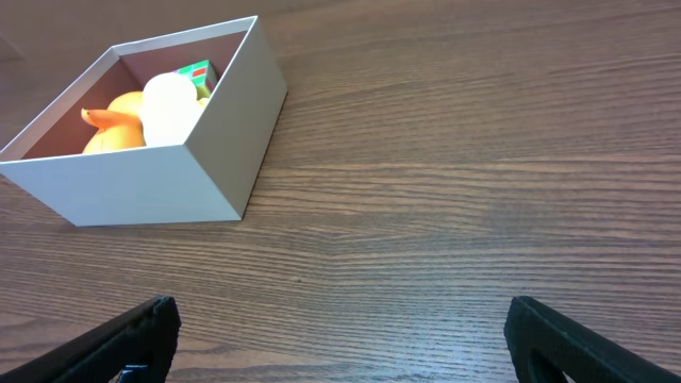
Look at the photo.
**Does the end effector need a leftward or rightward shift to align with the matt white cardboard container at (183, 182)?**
left

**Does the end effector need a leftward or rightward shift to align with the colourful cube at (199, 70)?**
left

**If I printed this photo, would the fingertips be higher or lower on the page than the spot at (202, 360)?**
higher

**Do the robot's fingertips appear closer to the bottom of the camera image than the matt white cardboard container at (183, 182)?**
yes

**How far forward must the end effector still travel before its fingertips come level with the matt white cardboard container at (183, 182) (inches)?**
6.6 in

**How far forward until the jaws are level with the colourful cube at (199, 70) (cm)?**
32.5 cm

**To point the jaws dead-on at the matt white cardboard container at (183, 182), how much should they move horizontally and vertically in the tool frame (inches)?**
left by 4.6 in, down by 1.3 in

